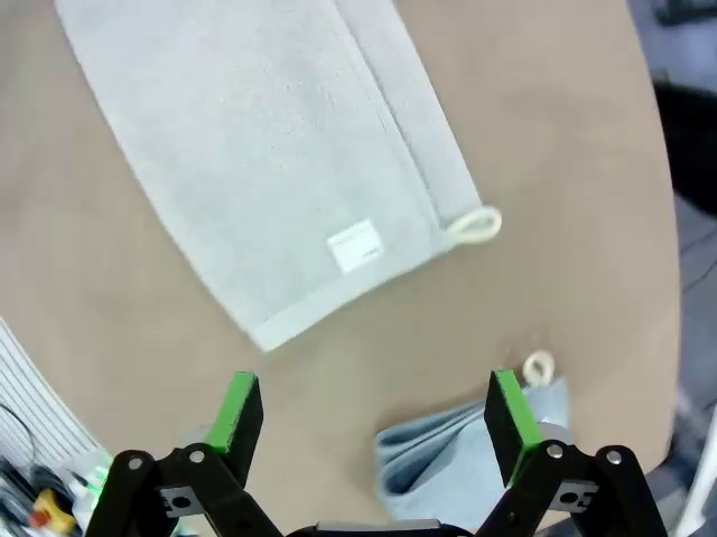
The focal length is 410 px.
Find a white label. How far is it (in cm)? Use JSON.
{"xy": [354, 246], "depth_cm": 26.9}
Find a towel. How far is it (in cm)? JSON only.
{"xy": [280, 128], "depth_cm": 23.7}
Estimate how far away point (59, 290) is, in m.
0.272
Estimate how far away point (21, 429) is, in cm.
51.4
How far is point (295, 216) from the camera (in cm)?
26.0
